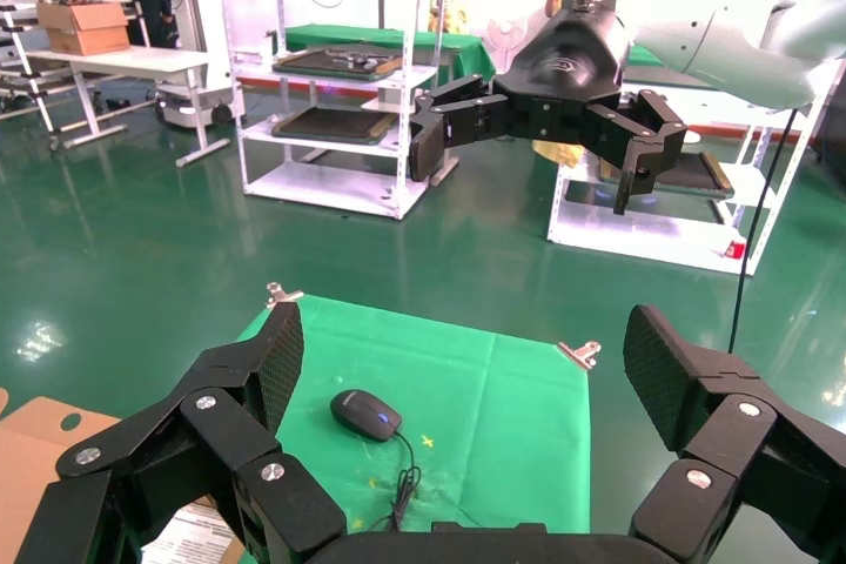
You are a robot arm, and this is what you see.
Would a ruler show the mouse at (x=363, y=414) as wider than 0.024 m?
Yes
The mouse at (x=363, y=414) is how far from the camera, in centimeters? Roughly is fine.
69 cm, roughly.
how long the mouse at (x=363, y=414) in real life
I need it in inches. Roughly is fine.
Best guess, 4 in.
